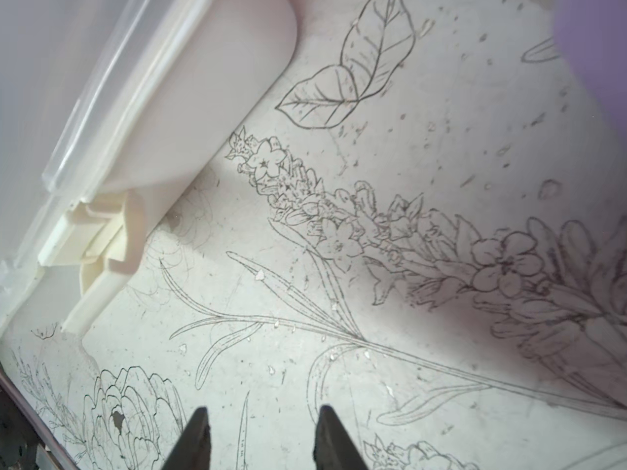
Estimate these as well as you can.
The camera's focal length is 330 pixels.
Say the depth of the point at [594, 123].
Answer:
12.1 centimetres.
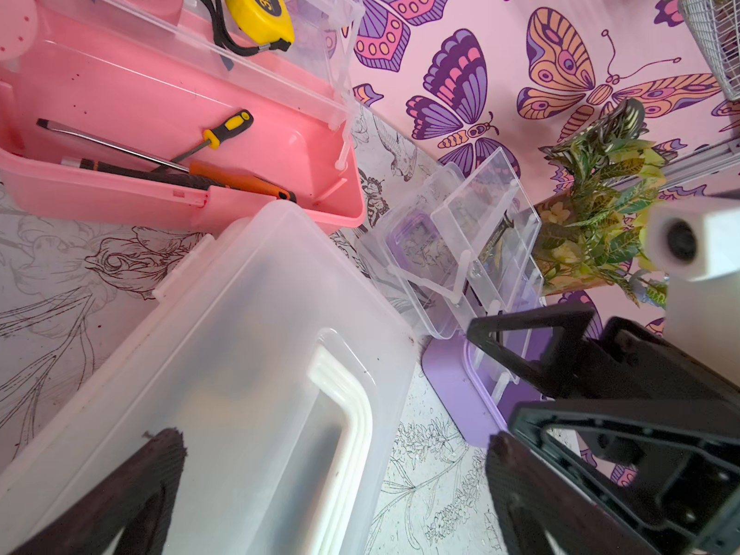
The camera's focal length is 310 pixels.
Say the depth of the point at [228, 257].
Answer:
14.0 centimetres.
